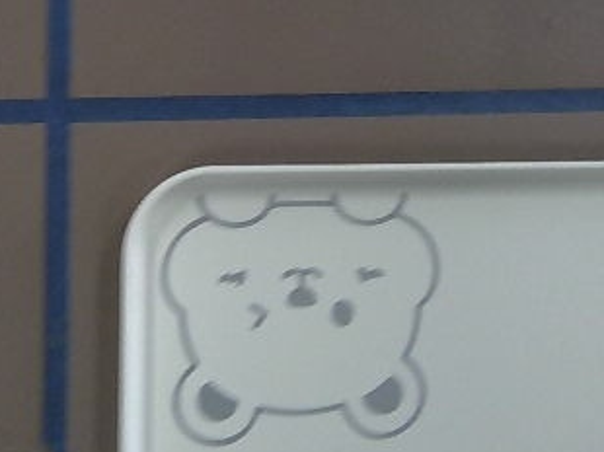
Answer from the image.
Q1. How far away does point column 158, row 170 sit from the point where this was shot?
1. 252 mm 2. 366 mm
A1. 2. 366 mm

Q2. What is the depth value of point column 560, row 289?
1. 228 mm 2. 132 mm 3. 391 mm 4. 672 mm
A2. 3. 391 mm

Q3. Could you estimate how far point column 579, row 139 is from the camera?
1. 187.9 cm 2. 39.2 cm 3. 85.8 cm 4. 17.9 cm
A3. 2. 39.2 cm

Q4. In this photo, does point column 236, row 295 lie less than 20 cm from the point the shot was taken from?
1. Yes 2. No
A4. 2. No

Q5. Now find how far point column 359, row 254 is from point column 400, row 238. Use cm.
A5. 1.8 cm.

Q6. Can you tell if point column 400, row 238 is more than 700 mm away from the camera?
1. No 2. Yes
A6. 1. No

